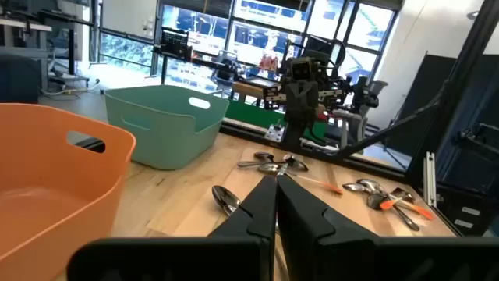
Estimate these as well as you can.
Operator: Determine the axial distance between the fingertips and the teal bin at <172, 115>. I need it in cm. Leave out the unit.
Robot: 32.3
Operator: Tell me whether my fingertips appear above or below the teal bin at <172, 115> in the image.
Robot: below
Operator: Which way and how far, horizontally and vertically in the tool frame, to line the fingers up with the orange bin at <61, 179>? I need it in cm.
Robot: left: 27.0, down: 10.6
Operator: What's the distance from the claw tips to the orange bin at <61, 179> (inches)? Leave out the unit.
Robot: 14.0
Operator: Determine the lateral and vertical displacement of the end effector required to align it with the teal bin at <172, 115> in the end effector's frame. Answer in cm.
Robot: left: 14.7, down: 4.8
